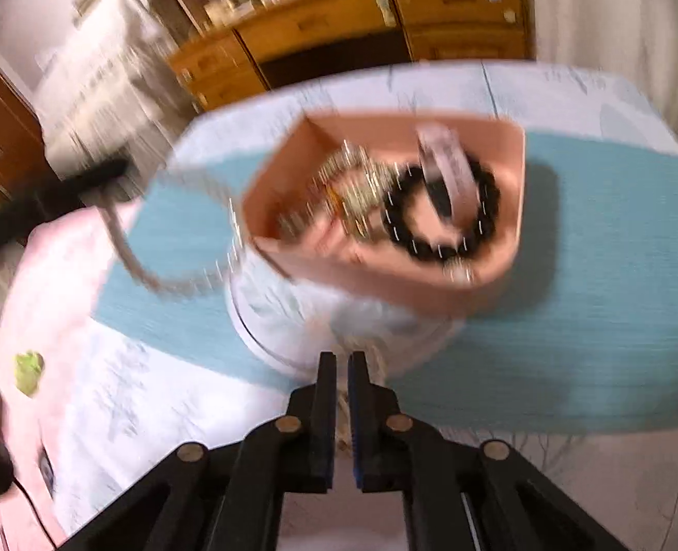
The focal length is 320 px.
> Determine whether the surface at x=416, y=326 is positioned farther from the camera than the surface at x=156, y=148. Write 1 for yes and 0 for no.
0
> Work out how far the surface at x=497, y=237 is from the camera's viewpoint. Round it.
7 in.
> Give me the depth of the surface at x=315, y=44. Round it.
30 in.
> Is it the case that the surface at x=316, y=254 is closer to the camera than the surface at x=198, y=70? Write 1 for yes and 0 for no.
1
